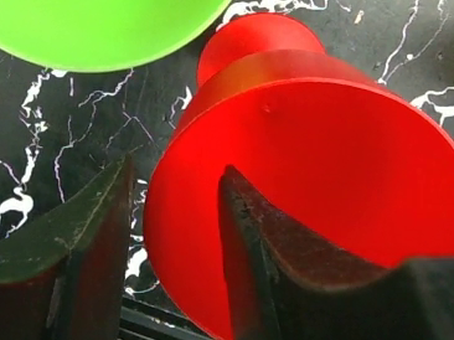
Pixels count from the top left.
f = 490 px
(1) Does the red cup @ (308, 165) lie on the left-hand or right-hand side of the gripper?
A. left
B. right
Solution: B
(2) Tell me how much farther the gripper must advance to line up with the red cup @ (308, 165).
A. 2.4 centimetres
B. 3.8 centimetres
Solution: A
